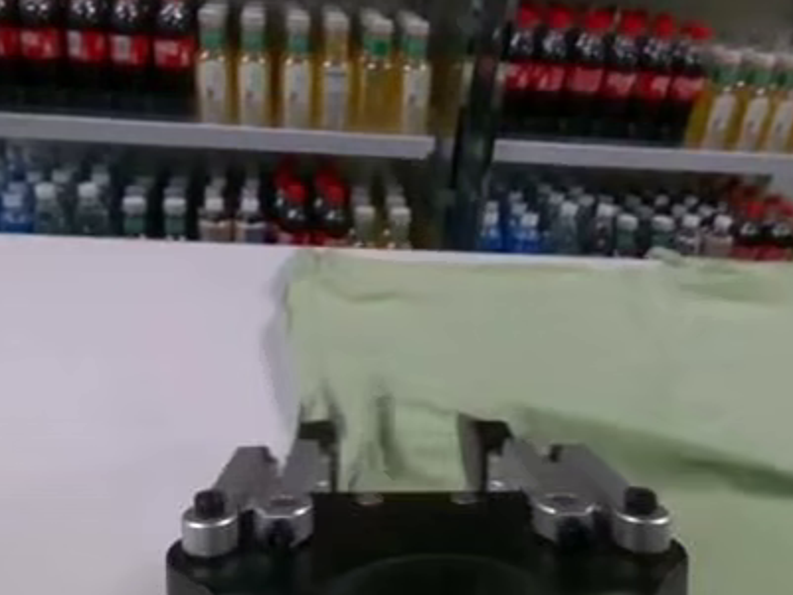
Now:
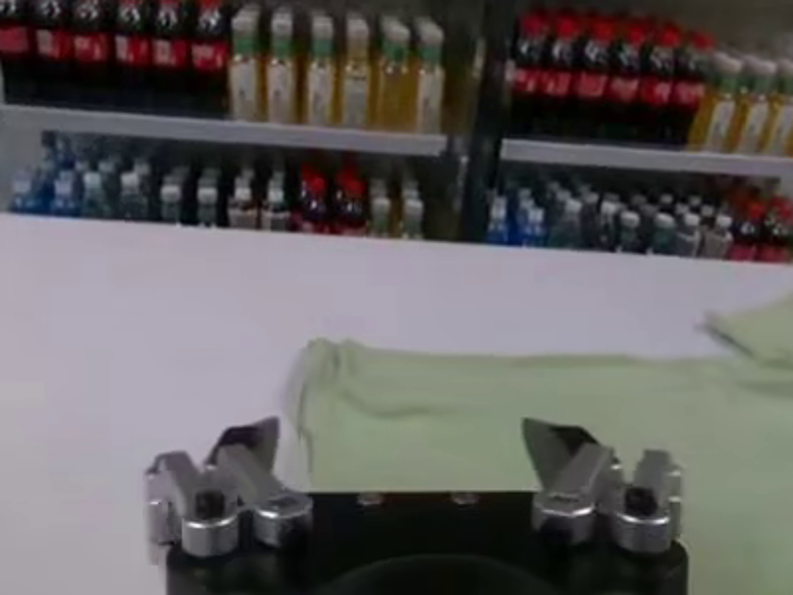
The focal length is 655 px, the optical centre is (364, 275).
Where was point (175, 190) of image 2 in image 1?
[138, 201]
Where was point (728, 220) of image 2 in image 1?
[728, 221]
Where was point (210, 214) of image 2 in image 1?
[178, 226]
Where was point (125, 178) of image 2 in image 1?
[82, 189]
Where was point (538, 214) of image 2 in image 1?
[532, 219]
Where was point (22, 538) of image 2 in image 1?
out of view
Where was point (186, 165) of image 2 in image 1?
[152, 173]
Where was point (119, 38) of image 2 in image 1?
[72, 34]
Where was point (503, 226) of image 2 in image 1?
[495, 232]
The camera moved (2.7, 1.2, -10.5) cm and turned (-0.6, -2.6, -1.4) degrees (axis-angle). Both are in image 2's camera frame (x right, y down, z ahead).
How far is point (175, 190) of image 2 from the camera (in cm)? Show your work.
Match in image 1: (138, 201)
Lens distortion: small
Corrected for the turn = (138, 201) rotated by (0.6, 2.6, 1.4) degrees = (172, 190)
Parallax in x = 172 − 175 = -3 px, too small to triangulate
Estimated depth ≈ 133.1 cm
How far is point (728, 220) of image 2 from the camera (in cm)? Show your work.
Match in image 1: (728, 221)
Lens distortion: small
Corrected for the turn = (728, 221) rotated by (0.6, 2.6, 1.4) degrees = (770, 222)
Parallax in x = 770 − 728 = 42 px
Pixels from centre = 770 − 364 = 406 px
Depth = (focal length × move right − pixels from centre × move ahead) / parallax = (655 × 2.7 − 406 × (-10.5)) / 42 = (1768.5 − (-4263)) / 42 = 6031.5 / 42 = 143.6 cm
